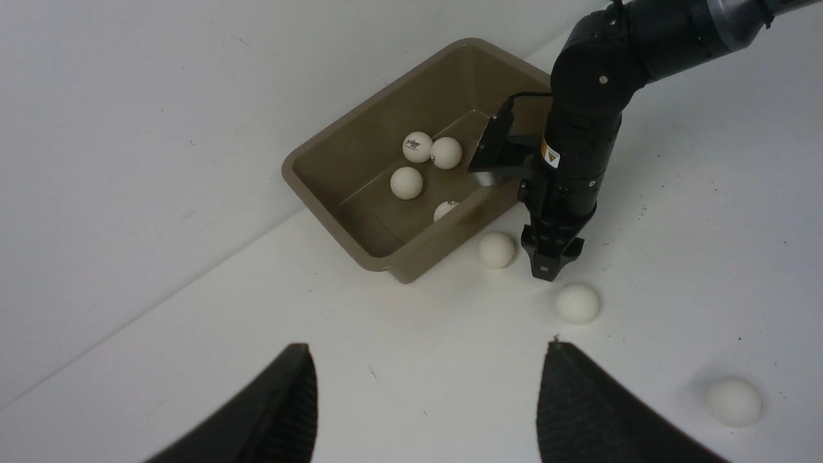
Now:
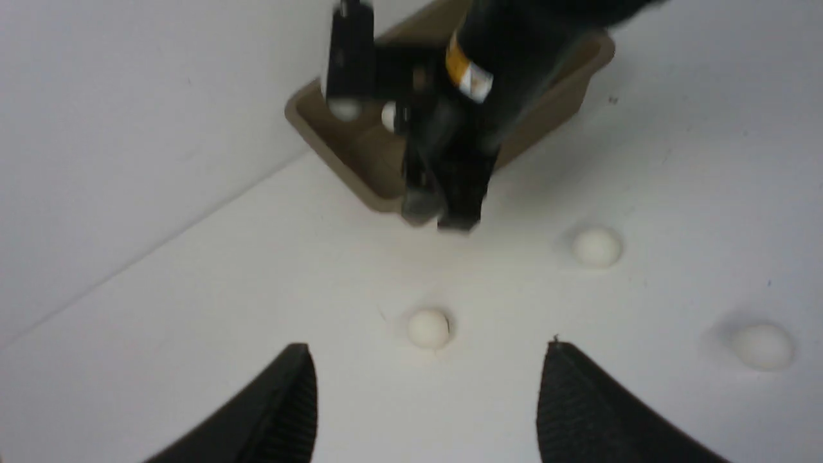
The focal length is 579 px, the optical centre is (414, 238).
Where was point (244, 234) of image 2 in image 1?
[237, 290]
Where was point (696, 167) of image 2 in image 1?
[667, 229]
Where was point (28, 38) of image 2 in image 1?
[42, 107]
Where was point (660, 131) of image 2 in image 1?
[633, 194]
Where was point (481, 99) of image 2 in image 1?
moved
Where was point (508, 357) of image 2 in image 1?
[493, 412]
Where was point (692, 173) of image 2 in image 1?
[664, 234]
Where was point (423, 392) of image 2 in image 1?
[410, 447]
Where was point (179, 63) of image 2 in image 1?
[183, 130]
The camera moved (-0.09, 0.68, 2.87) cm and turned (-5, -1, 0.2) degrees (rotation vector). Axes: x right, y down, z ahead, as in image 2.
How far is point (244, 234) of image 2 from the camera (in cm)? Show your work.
Match in image 1: (237, 290)
Lens distortion: small
With the camera's turn undone = (237, 290) rotated by (5, 1, -0.2) degrees = (249, 240)
Parallax in y = 240 - 234 = 6 px, too small to triangulate
Depth by eye ≈ 67.6 cm
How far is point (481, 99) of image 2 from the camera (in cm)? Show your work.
Match in image 1: it moved, so can't triangulate
Depth by eye ≈ 32.2 cm
